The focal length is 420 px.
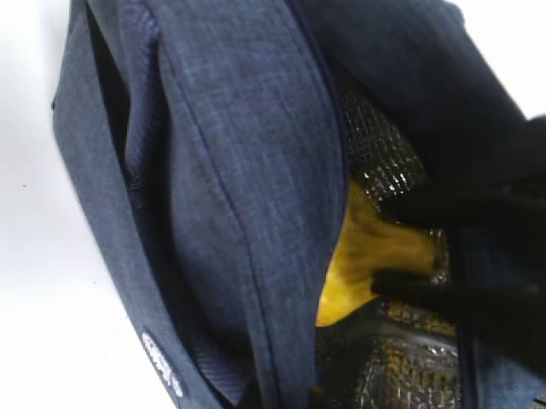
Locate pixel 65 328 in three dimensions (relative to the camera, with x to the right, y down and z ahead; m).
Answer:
(-0.136, 0.090, 0.277)

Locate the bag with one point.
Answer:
(223, 170)

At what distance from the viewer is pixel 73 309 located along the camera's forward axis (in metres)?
0.279

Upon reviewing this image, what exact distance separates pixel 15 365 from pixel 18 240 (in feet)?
0.258

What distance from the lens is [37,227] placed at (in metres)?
0.277

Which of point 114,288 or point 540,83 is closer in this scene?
point 114,288

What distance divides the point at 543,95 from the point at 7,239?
476mm

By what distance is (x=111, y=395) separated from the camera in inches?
11.06

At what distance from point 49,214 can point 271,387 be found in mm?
229

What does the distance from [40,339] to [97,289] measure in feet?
0.147

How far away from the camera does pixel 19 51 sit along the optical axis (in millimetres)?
281

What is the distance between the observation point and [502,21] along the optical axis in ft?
1.349

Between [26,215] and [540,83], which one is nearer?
[26,215]

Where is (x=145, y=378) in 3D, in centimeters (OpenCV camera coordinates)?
(-8.7, 12.8, 28.8)

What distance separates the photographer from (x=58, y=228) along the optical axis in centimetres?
28.0

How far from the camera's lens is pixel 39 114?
0.919ft

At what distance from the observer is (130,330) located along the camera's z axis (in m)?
0.287

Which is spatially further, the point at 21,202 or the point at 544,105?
the point at 544,105

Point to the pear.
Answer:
(367, 256)
